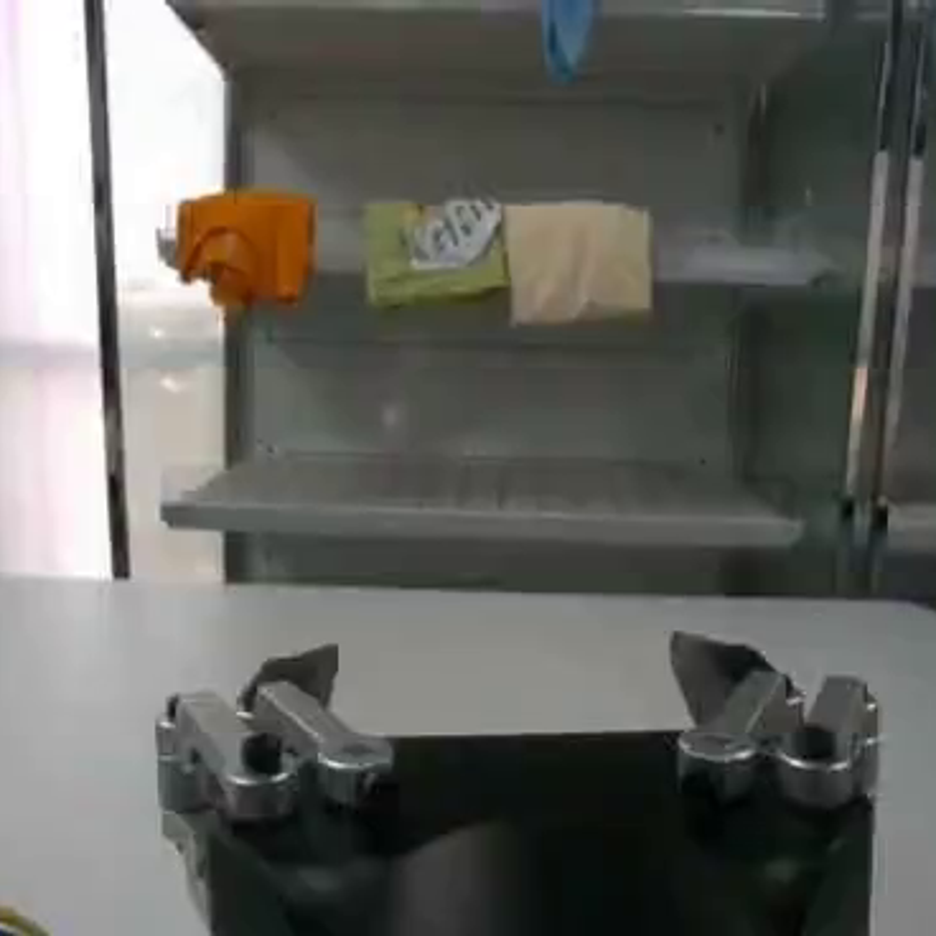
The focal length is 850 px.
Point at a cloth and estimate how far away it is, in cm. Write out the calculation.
Pixel: (578, 242)
Edge pixels: (509, 266), (649, 257)
Span in the image = sqrt((649 - 509)^2 + (266 - 257)^2) = 140 px
Physical span: about 18.7 cm
Depth = focal length * physical span / span in the image = 850 * 18.7 / 140 = 113.5 cm
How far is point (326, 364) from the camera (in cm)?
153.0
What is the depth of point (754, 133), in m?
1.44
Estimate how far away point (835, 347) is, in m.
1.11
